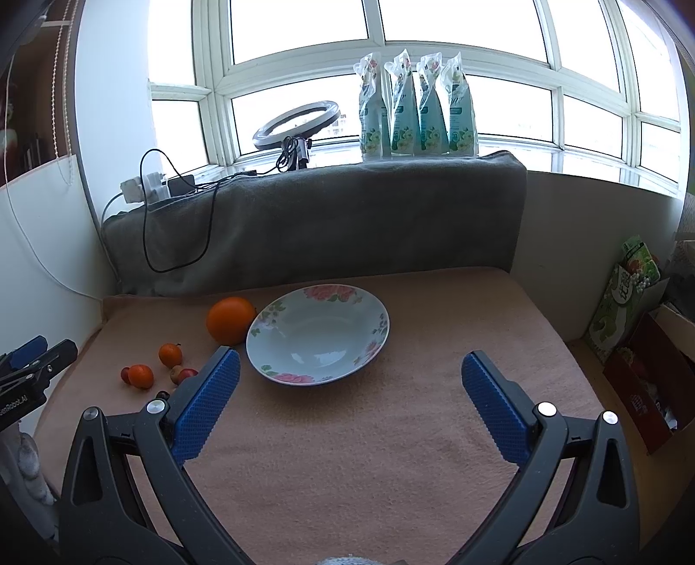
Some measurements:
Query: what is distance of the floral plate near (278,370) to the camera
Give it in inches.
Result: 11.3 inches
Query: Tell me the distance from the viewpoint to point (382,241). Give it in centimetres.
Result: 40.0 centimetres
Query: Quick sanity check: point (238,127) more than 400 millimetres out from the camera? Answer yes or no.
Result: yes
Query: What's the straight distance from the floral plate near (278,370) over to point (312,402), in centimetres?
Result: 5.5 centimetres
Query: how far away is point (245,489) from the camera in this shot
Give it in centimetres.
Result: 17.7 centimetres
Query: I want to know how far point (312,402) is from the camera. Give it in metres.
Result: 0.264 metres
